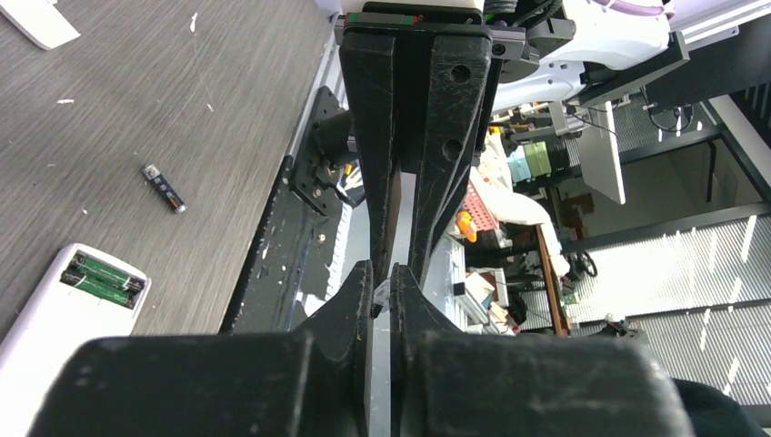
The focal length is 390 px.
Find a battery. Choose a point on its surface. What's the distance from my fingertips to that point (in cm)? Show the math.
Where the fingertips would meet: pixel (377, 268), depth ≈ 14.9 cm
Battery: pixel (151, 172), depth ≈ 29.4 cm
Forward = object depth - fingertip depth = 29.4 - 14.9 = 14.5 cm
Right of the fingertips ≈ -17.3 cm
Down from the fingertips ≈ -5.4 cm
Total distance = √(forward² + right² + down²) = √(14.5² + (-17.3)² + (-5.4)²) = 23.2 cm
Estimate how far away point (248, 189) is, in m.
0.39
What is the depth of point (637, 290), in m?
3.71
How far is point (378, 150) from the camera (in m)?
0.17
